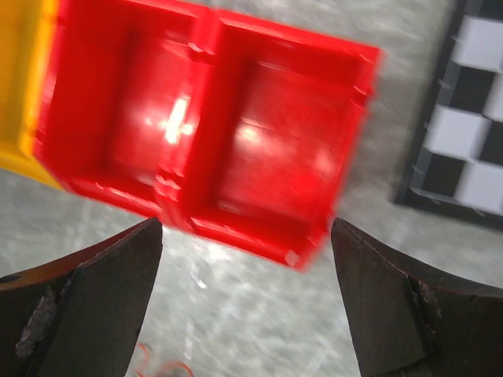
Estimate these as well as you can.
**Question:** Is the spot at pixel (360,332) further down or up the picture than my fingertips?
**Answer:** down

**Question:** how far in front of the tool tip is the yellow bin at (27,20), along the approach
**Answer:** 10.0 inches

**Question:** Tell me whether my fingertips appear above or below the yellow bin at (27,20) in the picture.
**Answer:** below

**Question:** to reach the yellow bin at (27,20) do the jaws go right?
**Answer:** no

